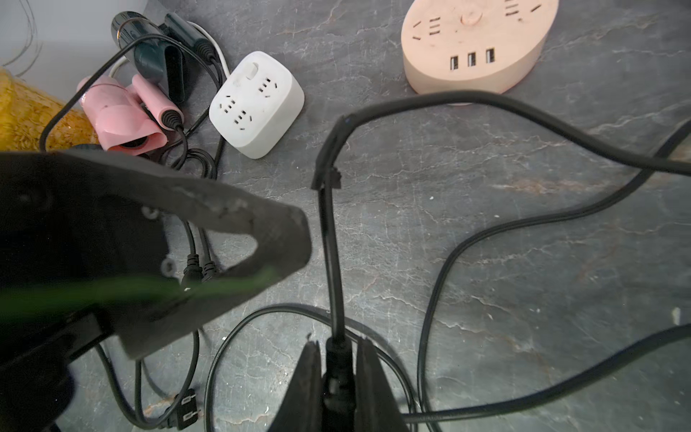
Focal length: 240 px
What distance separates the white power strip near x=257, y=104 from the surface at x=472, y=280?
25.2 cm

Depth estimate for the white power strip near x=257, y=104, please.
25.7 cm

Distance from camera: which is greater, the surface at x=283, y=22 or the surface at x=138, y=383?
the surface at x=283, y=22

